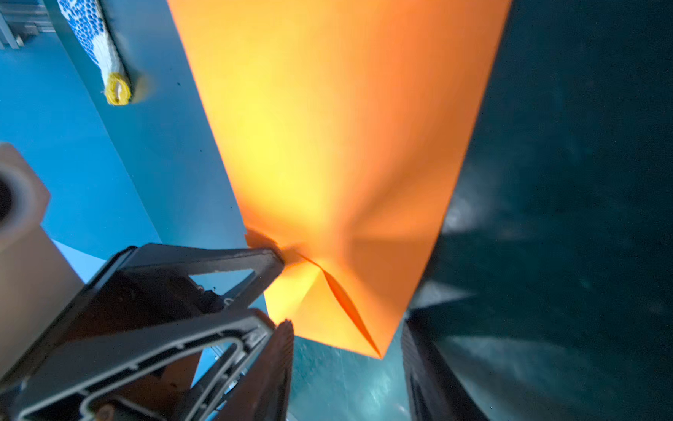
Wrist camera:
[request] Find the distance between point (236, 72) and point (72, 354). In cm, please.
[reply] about 11.1 centimeters
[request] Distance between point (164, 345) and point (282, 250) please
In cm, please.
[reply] about 5.4 centimeters
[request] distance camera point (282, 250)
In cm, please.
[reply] about 12.6 centimeters
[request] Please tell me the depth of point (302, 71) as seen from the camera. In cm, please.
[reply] about 7.3 centimeters
